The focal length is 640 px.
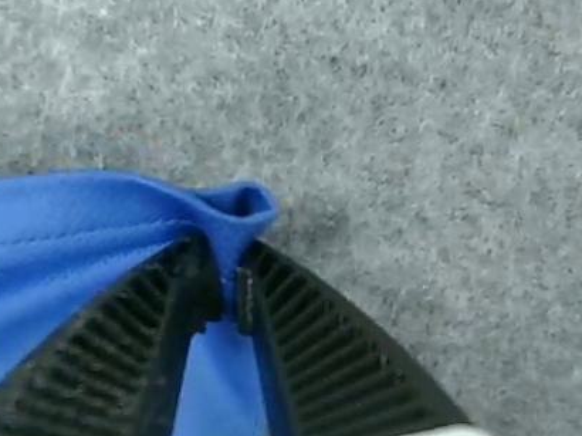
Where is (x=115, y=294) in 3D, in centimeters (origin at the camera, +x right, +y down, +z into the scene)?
(-2.9, 1.3, 10.9)

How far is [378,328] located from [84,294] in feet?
0.200

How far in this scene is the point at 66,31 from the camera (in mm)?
130

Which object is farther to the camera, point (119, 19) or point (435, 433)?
point (119, 19)

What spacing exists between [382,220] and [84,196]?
65 millimetres

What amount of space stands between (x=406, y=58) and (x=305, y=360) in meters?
0.075

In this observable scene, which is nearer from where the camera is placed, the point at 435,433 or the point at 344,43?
the point at 435,433

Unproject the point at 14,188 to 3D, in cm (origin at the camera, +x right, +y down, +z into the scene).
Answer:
(-5.4, -0.6, 12.5)

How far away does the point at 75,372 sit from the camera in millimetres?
91

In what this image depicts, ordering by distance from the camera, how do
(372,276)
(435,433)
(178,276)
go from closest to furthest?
1. (435,433)
2. (178,276)
3. (372,276)

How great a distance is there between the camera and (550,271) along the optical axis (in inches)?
6.11

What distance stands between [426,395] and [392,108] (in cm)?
7.2

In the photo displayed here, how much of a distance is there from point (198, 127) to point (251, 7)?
0.028 meters

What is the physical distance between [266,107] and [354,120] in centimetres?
2.0

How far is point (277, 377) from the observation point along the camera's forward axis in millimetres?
97

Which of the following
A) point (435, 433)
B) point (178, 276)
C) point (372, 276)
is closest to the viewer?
point (435, 433)

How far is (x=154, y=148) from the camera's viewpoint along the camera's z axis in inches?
5.38

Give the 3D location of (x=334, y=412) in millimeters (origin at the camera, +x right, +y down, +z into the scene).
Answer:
(6, 26, 89)

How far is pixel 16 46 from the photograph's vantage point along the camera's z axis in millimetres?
129

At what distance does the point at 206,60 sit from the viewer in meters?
0.136

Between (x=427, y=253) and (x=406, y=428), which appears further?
(x=427, y=253)

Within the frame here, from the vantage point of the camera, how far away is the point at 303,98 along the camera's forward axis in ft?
0.459

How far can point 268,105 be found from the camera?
139mm
